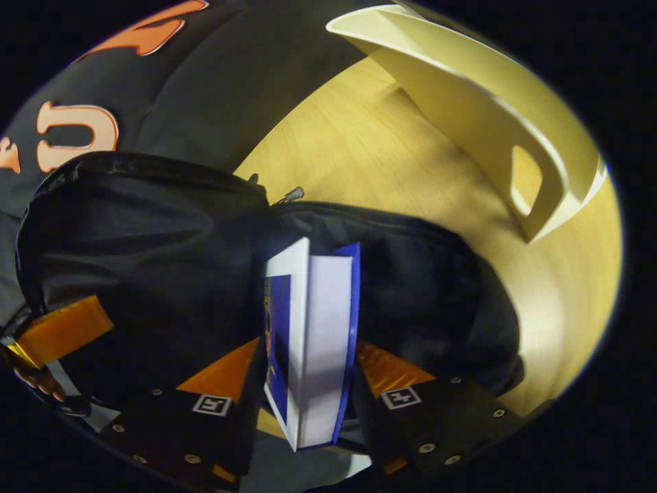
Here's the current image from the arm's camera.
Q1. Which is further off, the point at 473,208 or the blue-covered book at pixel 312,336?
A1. the point at 473,208

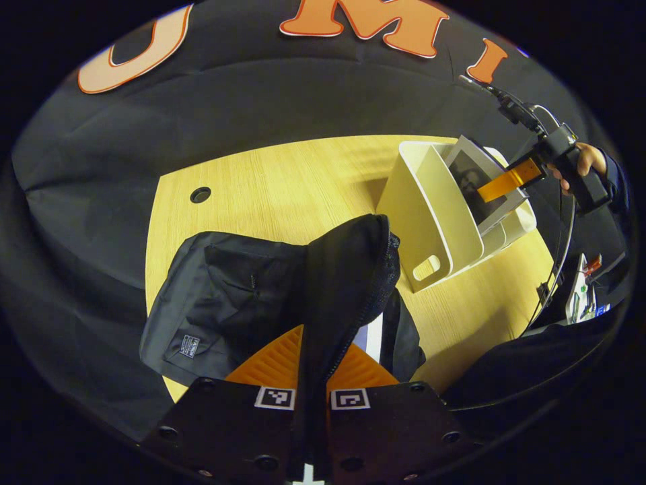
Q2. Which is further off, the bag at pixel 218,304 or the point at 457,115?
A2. the point at 457,115

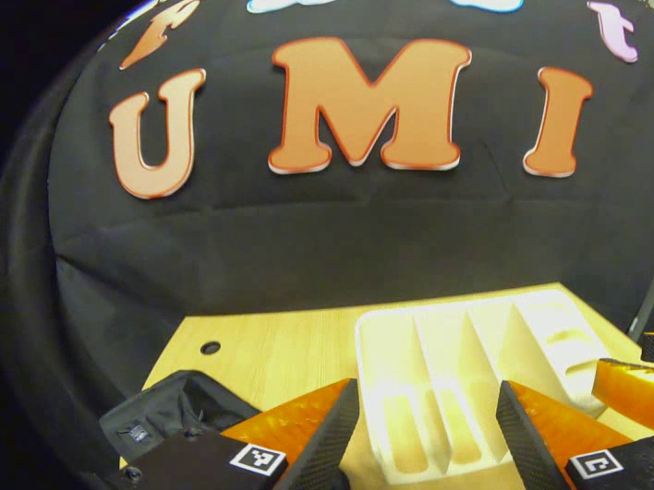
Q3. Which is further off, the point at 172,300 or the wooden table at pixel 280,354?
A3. the point at 172,300

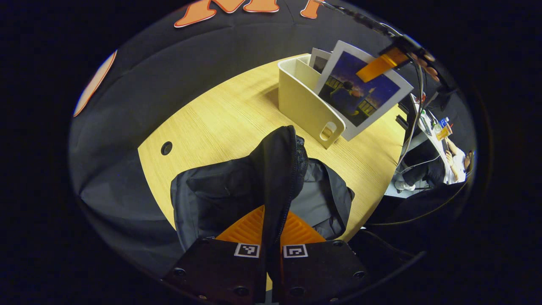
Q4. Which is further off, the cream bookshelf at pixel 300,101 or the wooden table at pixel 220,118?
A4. the wooden table

